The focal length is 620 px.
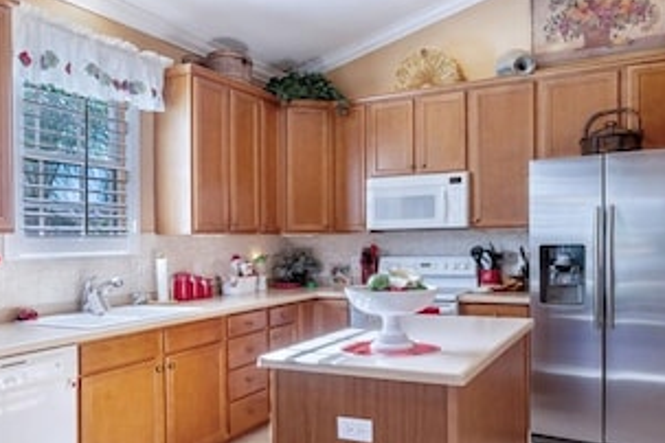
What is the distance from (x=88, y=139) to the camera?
12.1ft

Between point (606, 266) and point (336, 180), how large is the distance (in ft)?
7.17

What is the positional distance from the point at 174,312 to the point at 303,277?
184 centimetres

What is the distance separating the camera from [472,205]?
4.57 m

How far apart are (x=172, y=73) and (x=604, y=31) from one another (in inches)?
116

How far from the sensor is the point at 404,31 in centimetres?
523

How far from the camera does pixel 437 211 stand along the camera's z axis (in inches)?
182

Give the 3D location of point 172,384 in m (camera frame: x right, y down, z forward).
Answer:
(-0.88, 0.90, 3.29)

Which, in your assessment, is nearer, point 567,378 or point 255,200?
point 567,378

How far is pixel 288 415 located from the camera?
6.62 ft

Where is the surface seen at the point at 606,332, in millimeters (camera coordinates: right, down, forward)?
(1600, 665, 3704)

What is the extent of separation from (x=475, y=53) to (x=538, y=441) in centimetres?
286

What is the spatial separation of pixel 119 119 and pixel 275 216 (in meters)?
1.52

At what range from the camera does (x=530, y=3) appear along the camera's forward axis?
4776 mm

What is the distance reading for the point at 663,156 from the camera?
361 centimetres

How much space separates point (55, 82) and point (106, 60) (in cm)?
40

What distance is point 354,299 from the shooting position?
2121 millimetres

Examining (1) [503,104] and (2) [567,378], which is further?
(1) [503,104]

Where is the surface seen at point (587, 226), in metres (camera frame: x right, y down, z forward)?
(1.49, 0.05, 3.79)

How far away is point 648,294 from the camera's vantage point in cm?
362

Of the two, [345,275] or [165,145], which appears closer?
[165,145]
